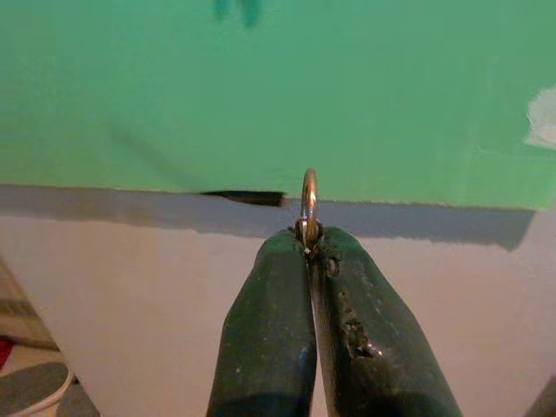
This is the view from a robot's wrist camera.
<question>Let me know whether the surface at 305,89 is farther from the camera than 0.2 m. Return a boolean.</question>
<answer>true</answer>
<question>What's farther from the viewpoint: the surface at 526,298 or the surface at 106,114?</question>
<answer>the surface at 526,298</answer>
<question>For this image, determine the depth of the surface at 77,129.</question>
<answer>around 0.326 m</answer>
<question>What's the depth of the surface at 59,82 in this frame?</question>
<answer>around 0.306 m</answer>
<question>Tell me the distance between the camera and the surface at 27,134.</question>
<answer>around 0.340 m</answer>
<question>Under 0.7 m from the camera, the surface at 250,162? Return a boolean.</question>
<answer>true</answer>
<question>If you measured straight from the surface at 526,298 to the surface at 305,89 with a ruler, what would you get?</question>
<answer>around 0.315 m</answer>
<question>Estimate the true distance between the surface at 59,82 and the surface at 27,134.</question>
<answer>around 0.073 m</answer>
